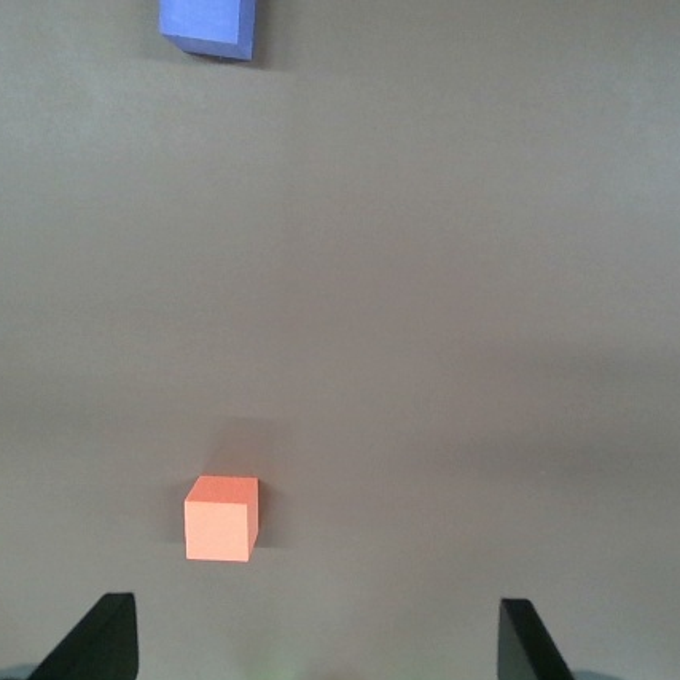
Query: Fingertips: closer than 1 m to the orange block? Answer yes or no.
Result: Yes.
